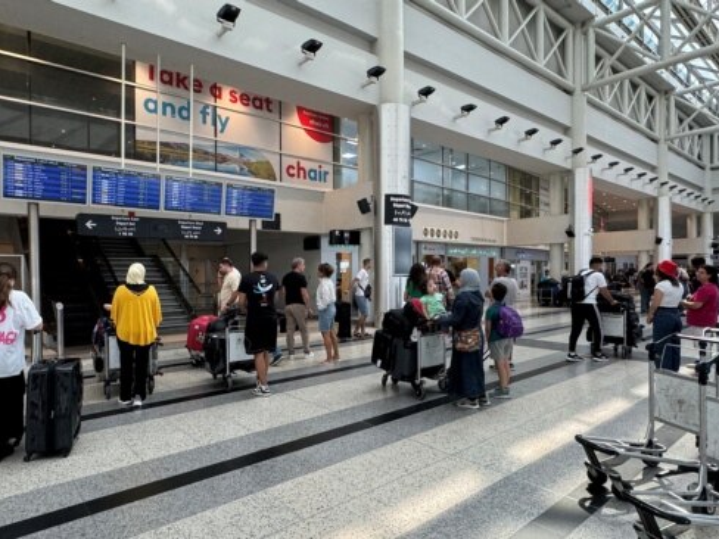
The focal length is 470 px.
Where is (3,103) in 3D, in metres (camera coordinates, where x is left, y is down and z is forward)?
(7.42, -3.49, 10.78)

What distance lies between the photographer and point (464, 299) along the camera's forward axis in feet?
15.5

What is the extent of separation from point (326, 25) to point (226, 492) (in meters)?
10.4

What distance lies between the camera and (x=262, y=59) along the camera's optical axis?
9504mm

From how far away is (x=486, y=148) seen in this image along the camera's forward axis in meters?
14.2

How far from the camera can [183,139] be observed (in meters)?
12.6

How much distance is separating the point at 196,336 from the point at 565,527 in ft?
18.5

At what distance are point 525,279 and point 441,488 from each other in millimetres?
20109

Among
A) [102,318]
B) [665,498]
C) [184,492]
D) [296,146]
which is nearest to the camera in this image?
[665,498]

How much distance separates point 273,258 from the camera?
15730 millimetres

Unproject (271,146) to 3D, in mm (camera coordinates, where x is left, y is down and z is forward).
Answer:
(2445, -3511, 13822)

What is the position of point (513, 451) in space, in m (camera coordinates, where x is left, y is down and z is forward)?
(-1.23, 1.45, 3.66)

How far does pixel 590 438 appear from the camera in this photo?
10.7 feet

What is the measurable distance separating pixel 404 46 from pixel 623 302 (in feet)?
26.0

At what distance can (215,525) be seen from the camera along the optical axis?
275 cm

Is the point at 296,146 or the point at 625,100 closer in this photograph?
the point at 296,146

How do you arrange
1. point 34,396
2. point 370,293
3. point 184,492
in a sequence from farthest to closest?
point 370,293, point 34,396, point 184,492

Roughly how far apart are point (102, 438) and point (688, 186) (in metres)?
31.4

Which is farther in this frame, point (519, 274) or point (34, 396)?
point (519, 274)

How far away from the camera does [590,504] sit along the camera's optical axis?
277 cm

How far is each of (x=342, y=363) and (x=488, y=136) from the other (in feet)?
30.3

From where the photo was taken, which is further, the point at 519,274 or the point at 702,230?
the point at 702,230

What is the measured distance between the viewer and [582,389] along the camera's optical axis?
18.1ft
